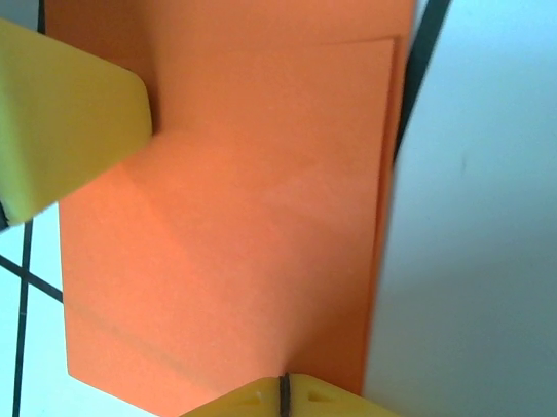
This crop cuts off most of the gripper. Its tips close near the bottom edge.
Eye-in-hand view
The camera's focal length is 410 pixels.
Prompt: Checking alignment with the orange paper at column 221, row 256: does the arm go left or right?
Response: Left.

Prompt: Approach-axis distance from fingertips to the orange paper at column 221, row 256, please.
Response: 0.7 inches.

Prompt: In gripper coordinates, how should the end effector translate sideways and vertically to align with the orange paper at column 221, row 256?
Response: 0.6 inches to the left, then 1.1 inches up.

